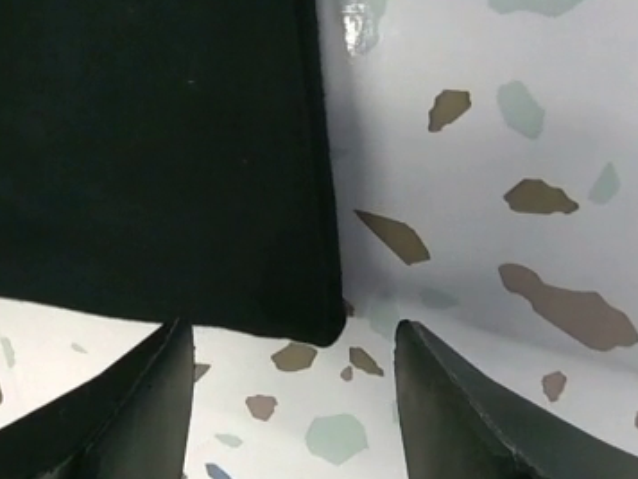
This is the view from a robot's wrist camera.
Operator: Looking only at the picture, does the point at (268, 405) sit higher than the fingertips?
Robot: No.
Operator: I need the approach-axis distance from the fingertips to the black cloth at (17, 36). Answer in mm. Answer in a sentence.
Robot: Along where the gripper points, the separation between its tips and the black cloth at (17, 36) is 55 mm.
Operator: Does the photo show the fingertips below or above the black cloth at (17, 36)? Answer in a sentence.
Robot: In the photo, the fingertips are below the black cloth at (17, 36).
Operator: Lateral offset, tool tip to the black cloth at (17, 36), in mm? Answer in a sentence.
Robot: The TCP must translate sideways to align with the black cloth at (17, 36), by 62 mm left.
